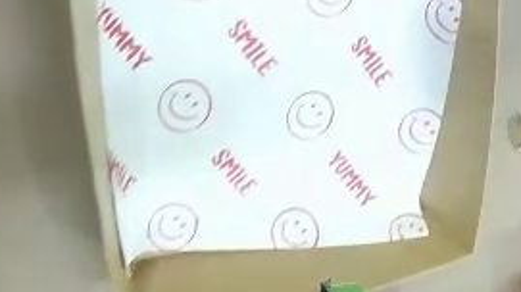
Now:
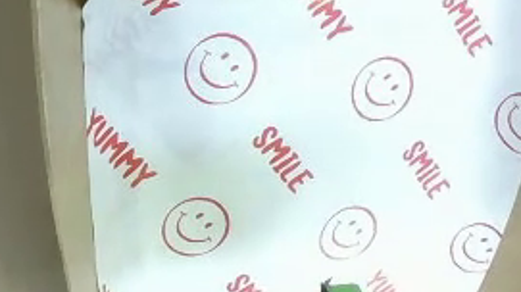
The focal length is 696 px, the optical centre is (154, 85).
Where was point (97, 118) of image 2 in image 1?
[105, 9]
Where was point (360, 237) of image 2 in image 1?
[320, 119]
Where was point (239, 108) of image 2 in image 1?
[215, 4]
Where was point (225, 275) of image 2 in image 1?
[210, 149]
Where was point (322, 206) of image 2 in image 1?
[286, 89]
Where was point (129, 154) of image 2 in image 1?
[131, 41]
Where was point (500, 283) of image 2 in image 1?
[446, 164]
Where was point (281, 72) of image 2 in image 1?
out of view
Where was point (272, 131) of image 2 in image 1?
[242, 24]
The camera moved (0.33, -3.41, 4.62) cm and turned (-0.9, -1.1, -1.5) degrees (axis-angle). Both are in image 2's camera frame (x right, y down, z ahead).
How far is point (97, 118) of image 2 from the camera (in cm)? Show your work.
Same point in image 1: (105, 9)
Lens distortion: small
Without the rotation = (105, 9) rotated by (0.9, 1.1, 1.5) degrees = (120, -3)
Parallax in y = -3 − 118 = -121 px
Pixels from centre = -3 − 85 = -88 px
Depth = (focal length × move down − pixels from centre × move ahead) / parallax = (696 × (-3.41) − (-88) × 4.62) / (-121) = (-2373.36 − (-406.56)) / (-121) = -1966.8 / (-121) = 16.3 cm
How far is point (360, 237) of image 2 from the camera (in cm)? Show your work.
Same point in image 1: (320, 119)
Lens distortion: too large to triangulate
Depth ≈ 18.9 cm
